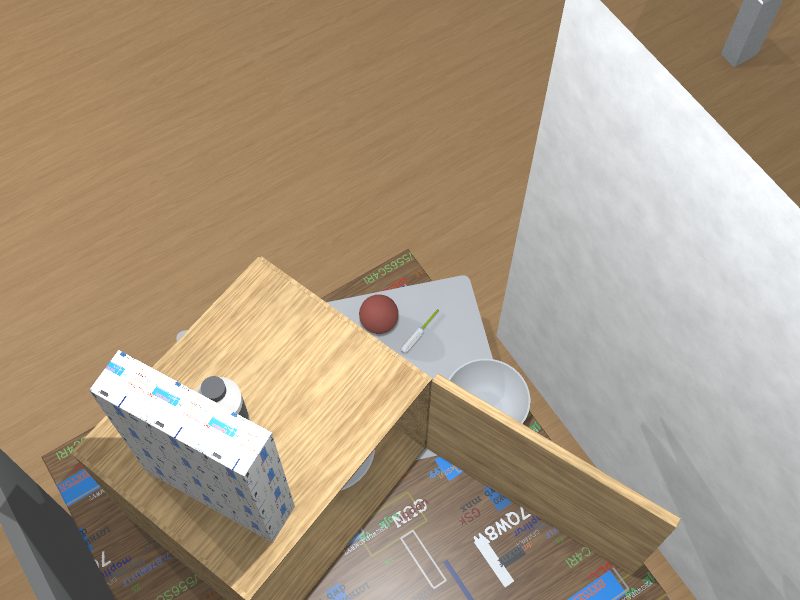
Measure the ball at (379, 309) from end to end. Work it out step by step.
True size ~ 6.5 cm
Opposite edges: (379, 294), (379, 333)
Apparent size = 333 - 294 = 39 px
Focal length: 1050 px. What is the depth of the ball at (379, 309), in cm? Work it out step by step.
Distance = focal length * true size / apparent size = 1050 * 6.5 / 39 = 175.0 cm
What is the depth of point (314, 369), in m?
1.440
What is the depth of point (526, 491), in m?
1.573
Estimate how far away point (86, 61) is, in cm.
294.9
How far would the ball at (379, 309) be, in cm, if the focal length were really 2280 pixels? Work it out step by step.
Distance = focal length * true size / apparent size = 2280 * 6.5 / 39 = 380.0 cm
